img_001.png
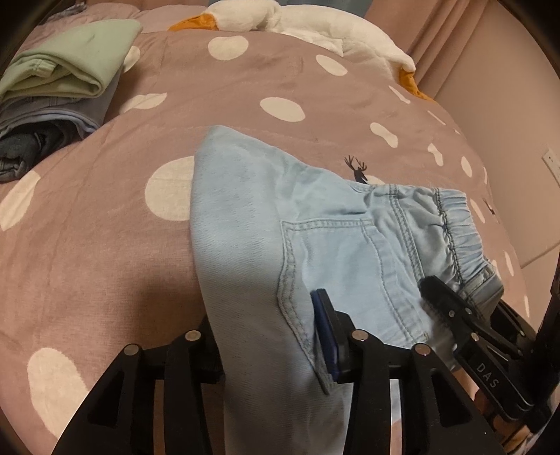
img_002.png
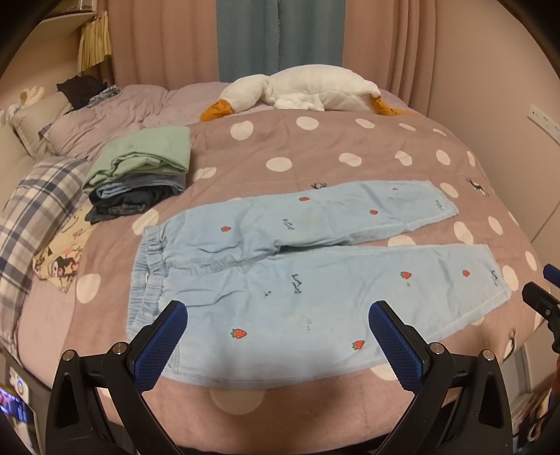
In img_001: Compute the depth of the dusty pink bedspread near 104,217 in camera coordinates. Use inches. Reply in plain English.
Depth: 4.7 inches.
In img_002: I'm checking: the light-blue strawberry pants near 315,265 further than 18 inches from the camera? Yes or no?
No.
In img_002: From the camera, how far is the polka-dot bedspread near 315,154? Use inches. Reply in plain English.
Roughly 22.1 inches.
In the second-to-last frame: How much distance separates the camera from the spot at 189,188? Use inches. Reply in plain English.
About 6.0 inches.
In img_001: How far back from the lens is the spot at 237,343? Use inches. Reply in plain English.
The camera is 3.0 inches from the spot at 237,343.
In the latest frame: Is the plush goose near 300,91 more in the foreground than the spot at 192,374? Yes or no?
No.
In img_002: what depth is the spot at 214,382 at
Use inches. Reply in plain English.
The depth is 8.2 inches.
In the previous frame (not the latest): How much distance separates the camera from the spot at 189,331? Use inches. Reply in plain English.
Its depth is about 3.0 inches.
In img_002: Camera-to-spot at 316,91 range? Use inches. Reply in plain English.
Roughly 26.2 inches.
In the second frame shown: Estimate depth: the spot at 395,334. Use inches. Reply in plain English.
I'd say 3.1 inches.
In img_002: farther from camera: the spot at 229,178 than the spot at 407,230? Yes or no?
Yes.
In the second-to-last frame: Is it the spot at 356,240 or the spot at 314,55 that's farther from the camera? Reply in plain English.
The spot at 314,55 sits farther back.
